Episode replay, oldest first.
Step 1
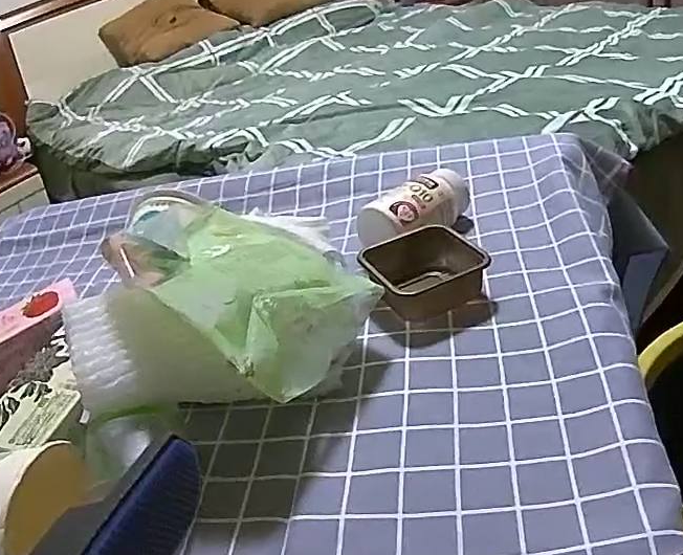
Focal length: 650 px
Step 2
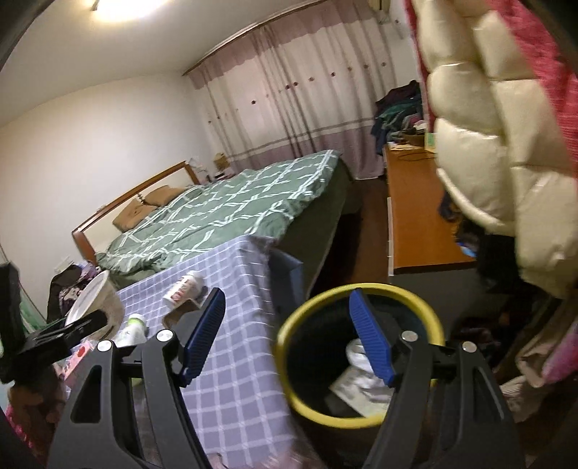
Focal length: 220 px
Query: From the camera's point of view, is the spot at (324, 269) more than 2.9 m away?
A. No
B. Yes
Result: A
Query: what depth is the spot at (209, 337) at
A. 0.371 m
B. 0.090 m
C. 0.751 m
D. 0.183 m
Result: B
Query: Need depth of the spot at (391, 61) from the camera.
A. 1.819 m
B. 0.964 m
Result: A
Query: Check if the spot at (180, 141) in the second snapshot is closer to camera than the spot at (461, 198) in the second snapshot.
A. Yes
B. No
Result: B
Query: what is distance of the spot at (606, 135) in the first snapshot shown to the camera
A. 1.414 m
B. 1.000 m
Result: B
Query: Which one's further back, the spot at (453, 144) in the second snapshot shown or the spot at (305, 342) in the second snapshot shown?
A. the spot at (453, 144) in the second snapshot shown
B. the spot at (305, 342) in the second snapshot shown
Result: B
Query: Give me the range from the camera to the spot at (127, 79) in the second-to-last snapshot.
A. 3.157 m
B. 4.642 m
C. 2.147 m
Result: C
